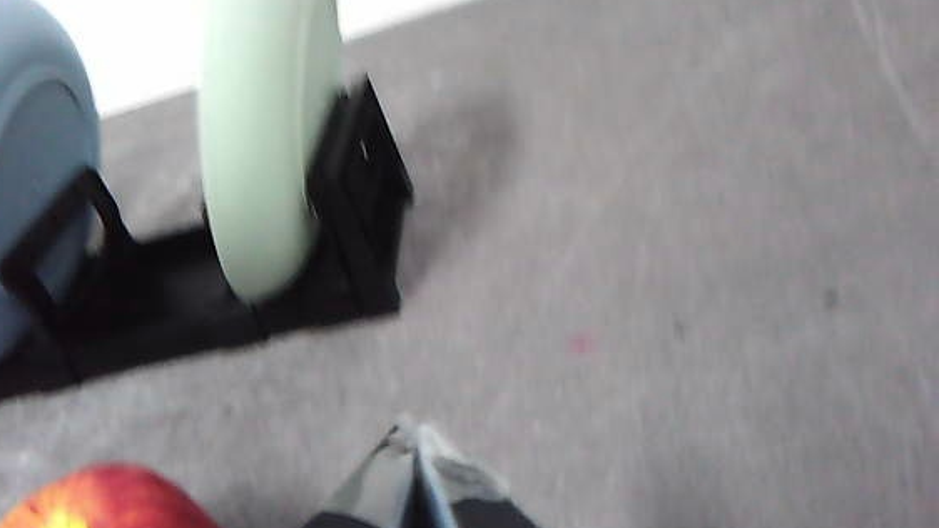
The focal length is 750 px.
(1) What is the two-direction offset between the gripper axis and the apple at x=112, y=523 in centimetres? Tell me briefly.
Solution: The move is 8.7 centimeters left and 6.7 centimeters down.
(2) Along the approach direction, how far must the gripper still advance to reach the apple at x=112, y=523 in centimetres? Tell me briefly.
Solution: About 6.4 centimeters.
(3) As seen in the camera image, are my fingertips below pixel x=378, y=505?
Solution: No.
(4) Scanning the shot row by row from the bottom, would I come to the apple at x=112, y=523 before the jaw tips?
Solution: Yes.
